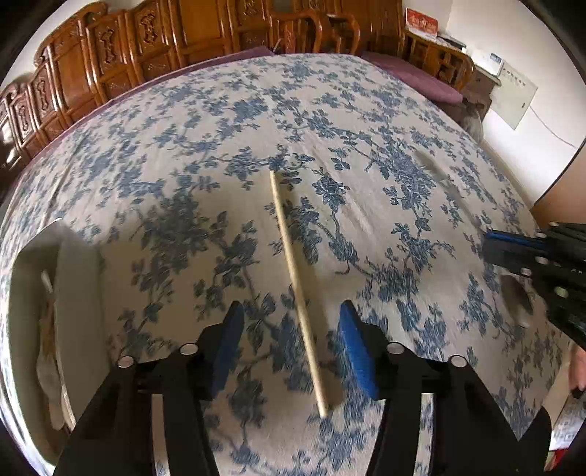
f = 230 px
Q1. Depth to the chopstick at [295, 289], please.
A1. 14.6 cm.

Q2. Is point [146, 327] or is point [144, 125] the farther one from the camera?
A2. Point [144, 125].

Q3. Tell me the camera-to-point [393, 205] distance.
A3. 18.3 cm.

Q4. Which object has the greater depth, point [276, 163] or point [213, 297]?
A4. Point [276, 163].

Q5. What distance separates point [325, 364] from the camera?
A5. 12.6 cm.

